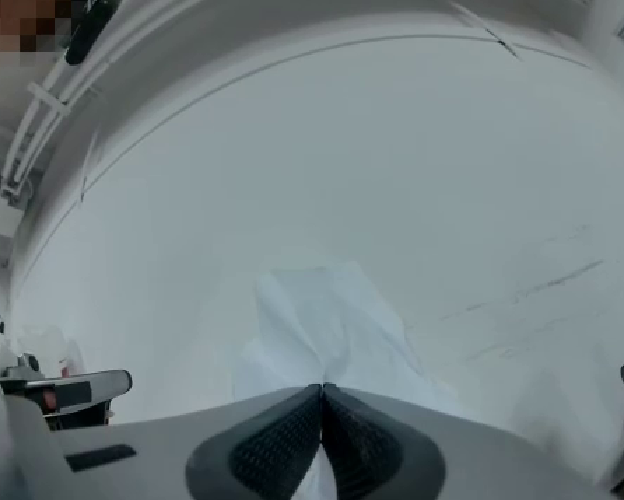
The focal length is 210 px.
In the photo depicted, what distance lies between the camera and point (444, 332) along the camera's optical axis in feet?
1.26

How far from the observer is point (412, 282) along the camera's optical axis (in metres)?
0.43

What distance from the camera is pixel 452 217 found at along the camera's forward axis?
44.7 cm

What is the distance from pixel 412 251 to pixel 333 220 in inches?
7.84

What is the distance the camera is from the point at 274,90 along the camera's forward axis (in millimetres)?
718

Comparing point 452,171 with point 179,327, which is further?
point 179,327

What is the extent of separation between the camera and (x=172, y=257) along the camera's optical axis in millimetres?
615

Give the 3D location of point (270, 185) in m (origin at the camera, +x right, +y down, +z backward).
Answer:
(-0.116, -0.182, -0.590)

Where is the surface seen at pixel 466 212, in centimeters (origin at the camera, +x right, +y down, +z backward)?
(37.3, -10.2, -44.2)

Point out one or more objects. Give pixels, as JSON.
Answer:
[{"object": "paper", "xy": [319, 325]}]

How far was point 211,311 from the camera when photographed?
0.53 m

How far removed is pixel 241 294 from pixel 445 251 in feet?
1.67

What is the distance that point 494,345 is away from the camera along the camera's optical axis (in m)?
0.34

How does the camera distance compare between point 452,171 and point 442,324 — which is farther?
point 452,171

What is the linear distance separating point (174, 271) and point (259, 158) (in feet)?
1.42

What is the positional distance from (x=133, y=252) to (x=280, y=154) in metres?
0.65

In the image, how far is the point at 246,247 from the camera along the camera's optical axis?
0.55m

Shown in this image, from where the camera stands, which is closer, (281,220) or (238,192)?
(281,220)
